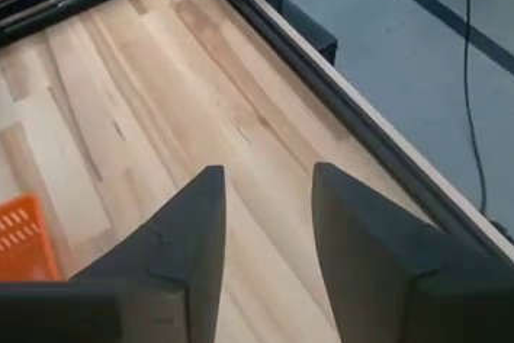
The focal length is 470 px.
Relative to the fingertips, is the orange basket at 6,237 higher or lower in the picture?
lower
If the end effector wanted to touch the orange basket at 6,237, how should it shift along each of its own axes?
212mm left / 209mm down / 262mm forward
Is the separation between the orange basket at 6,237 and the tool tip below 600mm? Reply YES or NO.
YES
